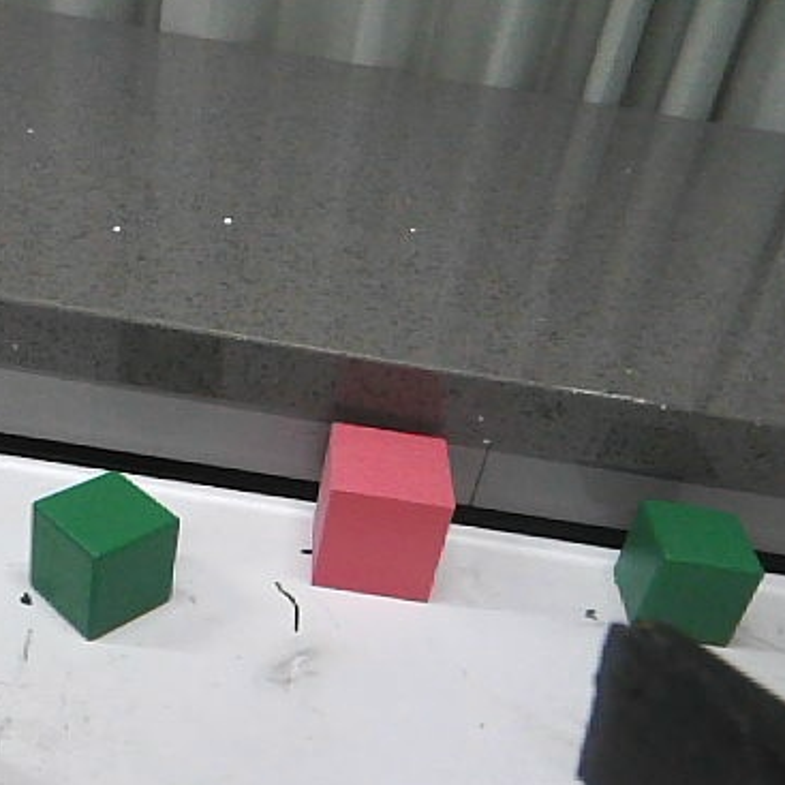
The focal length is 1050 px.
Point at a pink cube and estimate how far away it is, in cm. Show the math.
Pixel: (386, 499)
Edge pixels: (372, 593), (397, 433)
Apparent size = √((397 − 372)² + (593 − 433)²) = 162 px
Real size ≈ 8.1 cm
Depth = focal length × real size ÷ apparent size = 1050 × 8.1 ÷ 162 = 52.5 cm
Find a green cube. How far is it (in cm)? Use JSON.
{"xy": [101, 563], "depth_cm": 44.5}
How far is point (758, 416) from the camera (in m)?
0.531
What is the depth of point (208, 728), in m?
0.435
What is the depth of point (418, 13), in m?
1.050
